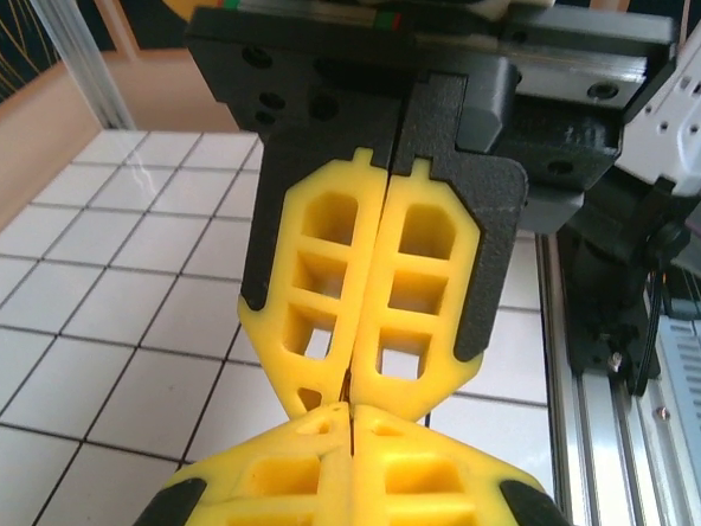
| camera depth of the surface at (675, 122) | 33 centimetres |
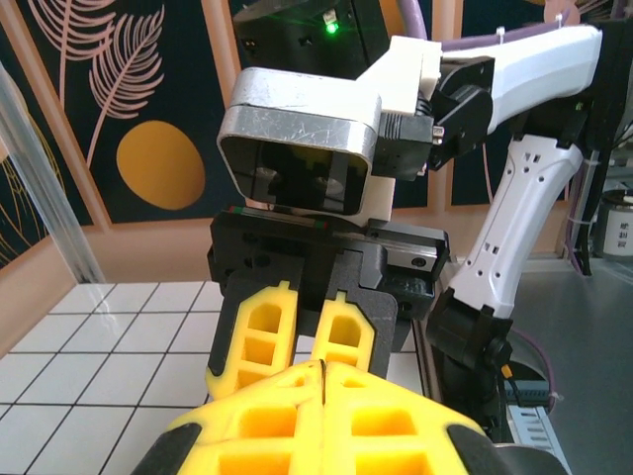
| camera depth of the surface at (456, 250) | 78 centimetres |
